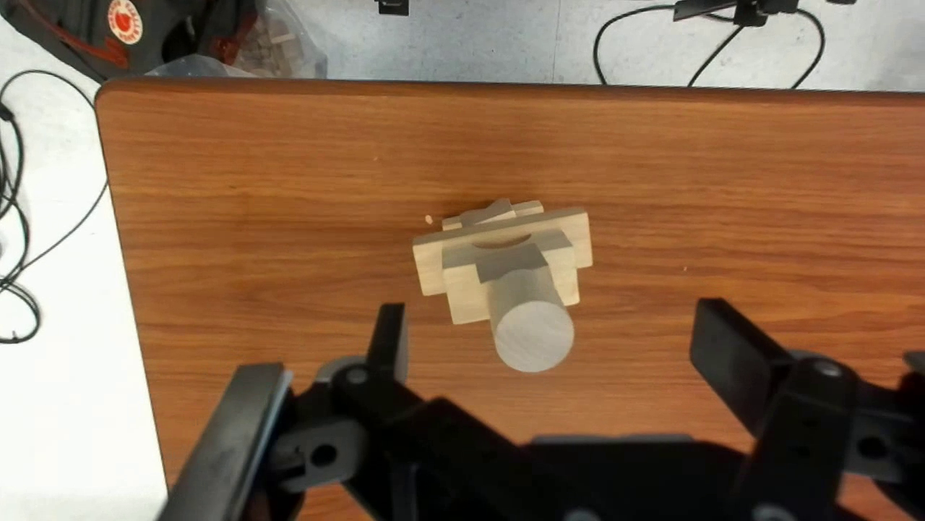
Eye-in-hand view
Q: Width across the cylindrical block, please.
A: 2.7 centimetres
Q: From end to end, how long is the cylindrical block?
A: 4.0 centimetres
Q: What's the depth of the cylindrical block in this frame?
A: 18.6 centimetres
